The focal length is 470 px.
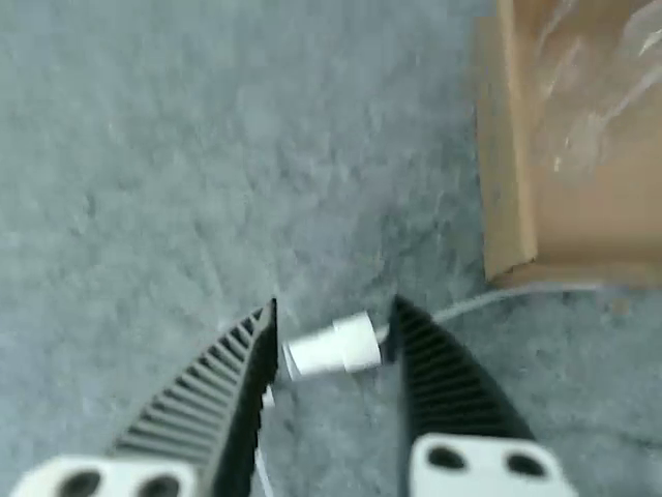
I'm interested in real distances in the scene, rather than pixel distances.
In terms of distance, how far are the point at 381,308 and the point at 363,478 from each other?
0.076m

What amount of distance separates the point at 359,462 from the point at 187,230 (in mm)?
140

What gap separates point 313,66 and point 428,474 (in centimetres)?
22.7

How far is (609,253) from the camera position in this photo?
0.220 m

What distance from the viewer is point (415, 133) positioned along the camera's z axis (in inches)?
9.46

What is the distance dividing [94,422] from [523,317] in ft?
0.681

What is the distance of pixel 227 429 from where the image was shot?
85mm

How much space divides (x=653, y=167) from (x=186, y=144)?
237 mm

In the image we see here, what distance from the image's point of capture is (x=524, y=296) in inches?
8.61

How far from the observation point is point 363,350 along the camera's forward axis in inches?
8.29

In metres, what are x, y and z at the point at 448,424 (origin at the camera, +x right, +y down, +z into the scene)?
(0.021, 0.031, 0.085)

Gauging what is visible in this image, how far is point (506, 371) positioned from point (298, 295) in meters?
0.102

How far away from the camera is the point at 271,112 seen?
25.0 cm

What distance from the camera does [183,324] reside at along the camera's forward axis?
0.230 m

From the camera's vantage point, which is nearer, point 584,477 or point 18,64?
point 584,477

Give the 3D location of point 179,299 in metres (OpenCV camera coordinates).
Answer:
(-0.075, 0.023, 0.232)

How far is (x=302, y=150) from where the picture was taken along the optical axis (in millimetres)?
243

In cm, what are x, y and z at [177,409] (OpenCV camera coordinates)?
(-3.0, 3.0, 9.0)

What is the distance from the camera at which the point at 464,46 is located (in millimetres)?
249
